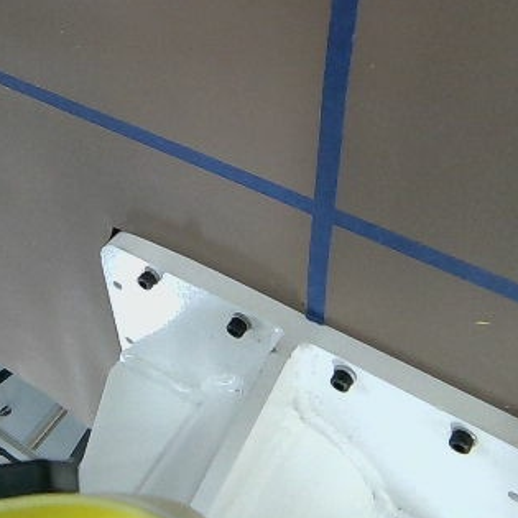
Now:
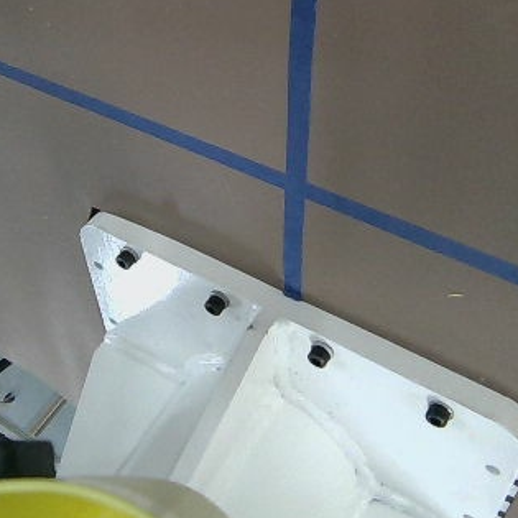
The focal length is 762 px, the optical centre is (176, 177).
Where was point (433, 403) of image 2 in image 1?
[457, 430]
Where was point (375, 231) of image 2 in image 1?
[403, 257]
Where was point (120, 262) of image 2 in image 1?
[142, 282]
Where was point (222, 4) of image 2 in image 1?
[257, 32]
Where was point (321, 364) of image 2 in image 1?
[344, 388]
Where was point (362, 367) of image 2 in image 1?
[385, 392]
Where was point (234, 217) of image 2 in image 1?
[258, 241]
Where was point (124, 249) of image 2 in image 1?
[146, 269]
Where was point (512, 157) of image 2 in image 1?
out of view
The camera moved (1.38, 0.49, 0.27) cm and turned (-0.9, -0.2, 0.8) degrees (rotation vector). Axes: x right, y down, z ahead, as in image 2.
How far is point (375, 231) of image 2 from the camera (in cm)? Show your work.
Same point in image 1: (403, 257)
Lens distortion: small
With the camera's turn undone = (403, 257) rotated by (0.9, 0.2, -0.8) degrees = (407, 242)
Shift in x = 407 - 375 = 32 px
Pixels from centre = 407 - 176 = 231 px
Depth = (focal length · move right - pixels from centre · move ahead) / shift = (762 · 1.38 - 231 · 0.27) / 32 = (1051.56 - 62.37) / 32 = 989.19 / 32 = 30.9 cm
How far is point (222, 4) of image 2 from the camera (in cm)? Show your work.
Same point in image 1: (257, 32)
Lens distortion: small
With the camera's turn undone = (257, 32) rotated by (0.9, 0.2, -0.8) degrees = (258, 18)
Shift in x = 258 - 222 = 36 px
Pixels from centre = 258 - 176 = 82 px
Depth = (focal length · move right - pixels from centre · move ahead) / shift = (762 · 1.38 - 82 · 0.27) / 36 = (1051.56 - 22.14) / 36 = 1029.42 / 36 = 28.6 cm
